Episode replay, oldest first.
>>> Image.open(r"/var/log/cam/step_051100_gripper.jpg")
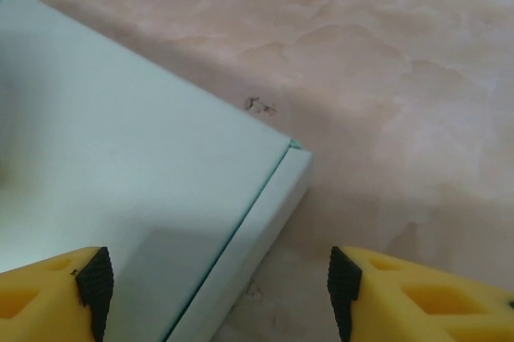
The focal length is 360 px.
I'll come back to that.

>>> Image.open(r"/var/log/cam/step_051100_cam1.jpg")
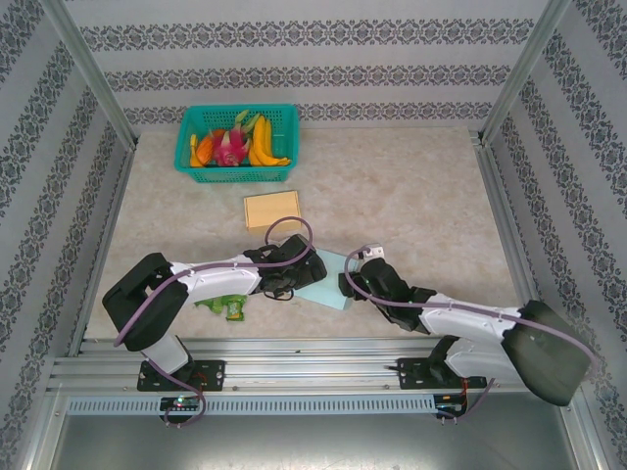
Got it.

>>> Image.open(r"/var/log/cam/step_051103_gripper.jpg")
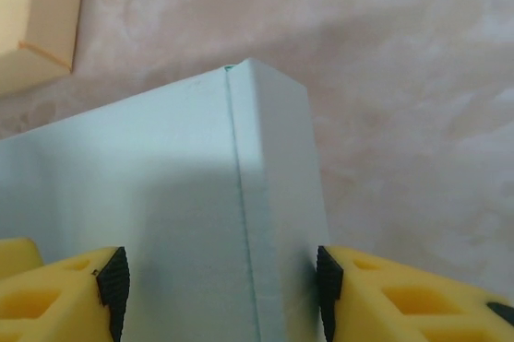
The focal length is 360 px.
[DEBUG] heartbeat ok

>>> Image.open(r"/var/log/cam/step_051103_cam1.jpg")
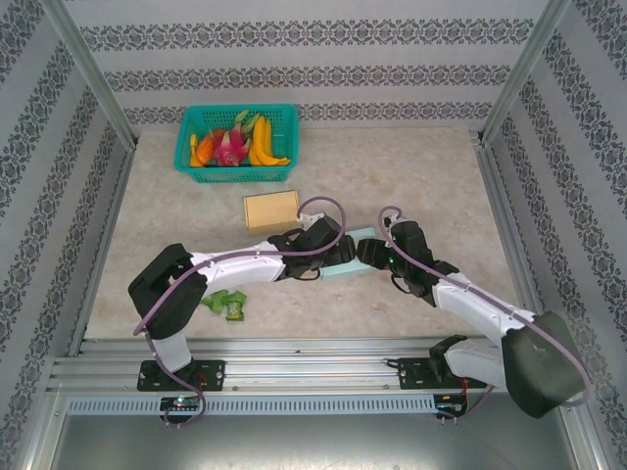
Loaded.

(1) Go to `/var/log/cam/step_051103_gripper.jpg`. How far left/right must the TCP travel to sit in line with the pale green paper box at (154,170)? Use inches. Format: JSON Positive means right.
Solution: {"right_in": -0.7}
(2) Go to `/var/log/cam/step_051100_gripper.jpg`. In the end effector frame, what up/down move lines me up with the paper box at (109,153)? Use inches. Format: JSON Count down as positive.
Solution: {"down_in": -0.6}
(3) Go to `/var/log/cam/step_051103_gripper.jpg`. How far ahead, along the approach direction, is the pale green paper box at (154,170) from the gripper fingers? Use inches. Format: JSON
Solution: {"estimate_in": 0.5}
